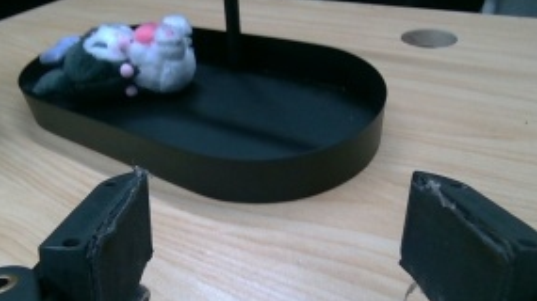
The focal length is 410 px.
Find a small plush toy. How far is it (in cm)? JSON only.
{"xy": [110, 63], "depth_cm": 29.9}
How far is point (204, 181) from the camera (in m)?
0.23
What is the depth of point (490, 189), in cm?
21.7
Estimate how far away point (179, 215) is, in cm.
22.4
